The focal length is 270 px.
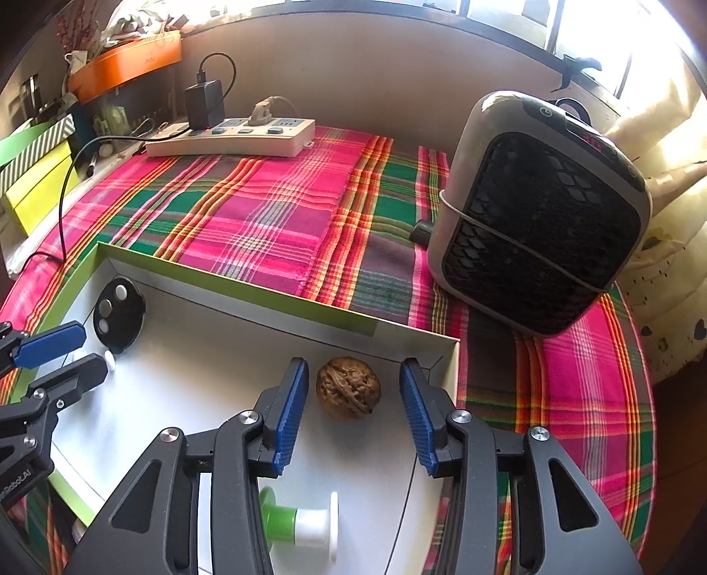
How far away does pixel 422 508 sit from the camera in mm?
93

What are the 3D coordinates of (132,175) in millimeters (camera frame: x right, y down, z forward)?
(-294, -163, 249)

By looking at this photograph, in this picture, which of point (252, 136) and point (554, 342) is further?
point (252, 136)

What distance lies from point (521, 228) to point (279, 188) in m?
0.198

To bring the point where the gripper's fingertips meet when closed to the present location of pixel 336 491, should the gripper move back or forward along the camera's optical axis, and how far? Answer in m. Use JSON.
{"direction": "back", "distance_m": 0.031}

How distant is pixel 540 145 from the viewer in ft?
0.265

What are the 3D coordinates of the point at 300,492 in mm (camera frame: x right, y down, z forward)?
(-22, 86, 97)

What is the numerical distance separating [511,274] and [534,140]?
0.071 m

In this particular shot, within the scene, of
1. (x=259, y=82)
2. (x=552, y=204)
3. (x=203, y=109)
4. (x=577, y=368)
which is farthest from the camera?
(x=259, y=82)

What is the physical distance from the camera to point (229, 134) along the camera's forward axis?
0.840 feet

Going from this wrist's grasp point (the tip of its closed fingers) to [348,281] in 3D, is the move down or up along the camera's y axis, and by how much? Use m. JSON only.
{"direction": "up", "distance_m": 0.046}

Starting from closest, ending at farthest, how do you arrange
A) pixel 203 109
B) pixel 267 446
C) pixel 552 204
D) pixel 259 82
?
pixel 267 446 → pixel 552 204 → pixel 203 109 → pixel 259 82

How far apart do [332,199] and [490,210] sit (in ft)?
0.473

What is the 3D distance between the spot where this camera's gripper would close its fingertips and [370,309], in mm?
43

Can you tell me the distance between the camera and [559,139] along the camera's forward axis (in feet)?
0.244

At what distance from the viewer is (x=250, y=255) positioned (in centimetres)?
17.5

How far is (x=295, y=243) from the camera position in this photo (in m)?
0.185

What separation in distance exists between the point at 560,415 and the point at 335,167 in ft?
0.953

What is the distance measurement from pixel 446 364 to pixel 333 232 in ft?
0.413

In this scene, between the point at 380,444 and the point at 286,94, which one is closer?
the point at 380,444

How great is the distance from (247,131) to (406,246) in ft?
0.758

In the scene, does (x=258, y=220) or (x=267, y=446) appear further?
(x=258, y=220)

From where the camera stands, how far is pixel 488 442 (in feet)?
0.210

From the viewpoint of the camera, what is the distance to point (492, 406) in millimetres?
129

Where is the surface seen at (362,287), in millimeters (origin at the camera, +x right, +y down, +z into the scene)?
(7, -6, 168)

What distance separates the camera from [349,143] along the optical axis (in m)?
0.303

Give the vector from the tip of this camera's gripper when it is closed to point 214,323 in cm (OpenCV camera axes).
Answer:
(-7.9, -2.1, 1.1)
